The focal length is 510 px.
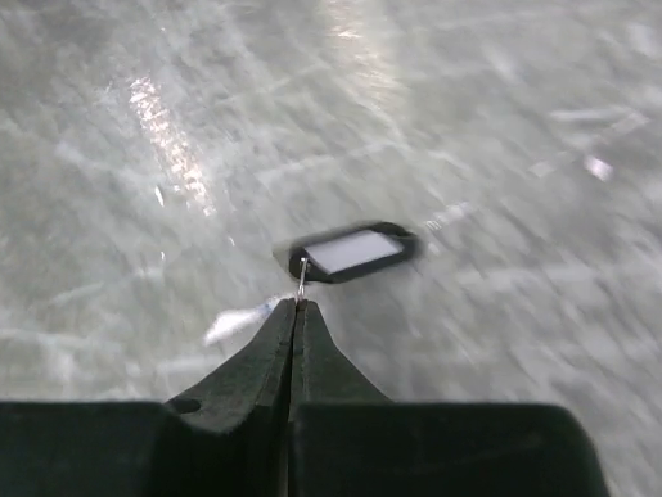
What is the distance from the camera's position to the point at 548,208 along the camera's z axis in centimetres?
17.6

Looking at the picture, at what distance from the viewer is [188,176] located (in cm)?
17.8

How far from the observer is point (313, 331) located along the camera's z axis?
11.5cm

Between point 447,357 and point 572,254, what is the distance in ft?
0.185

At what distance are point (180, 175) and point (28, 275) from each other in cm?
7.1

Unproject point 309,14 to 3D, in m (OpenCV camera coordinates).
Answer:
(-0.007, -0.079, 0.169)

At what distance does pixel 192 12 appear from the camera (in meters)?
0.170

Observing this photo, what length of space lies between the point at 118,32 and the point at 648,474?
0.249 metres

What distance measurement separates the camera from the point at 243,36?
0.561 ft

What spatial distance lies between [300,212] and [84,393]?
0.361 ft

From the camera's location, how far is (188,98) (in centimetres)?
17.4

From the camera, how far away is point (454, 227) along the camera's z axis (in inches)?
7.00

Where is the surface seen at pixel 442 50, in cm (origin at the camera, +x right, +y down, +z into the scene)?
(3.7, -6.6, 17.0)

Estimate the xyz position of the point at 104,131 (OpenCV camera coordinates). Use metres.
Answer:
(-0.081, -0.042, 0.177)

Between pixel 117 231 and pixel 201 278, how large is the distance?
0.115 ft

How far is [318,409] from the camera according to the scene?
3.4 centimetres

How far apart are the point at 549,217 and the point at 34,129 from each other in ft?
0.608

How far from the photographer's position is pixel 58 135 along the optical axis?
17.8cm
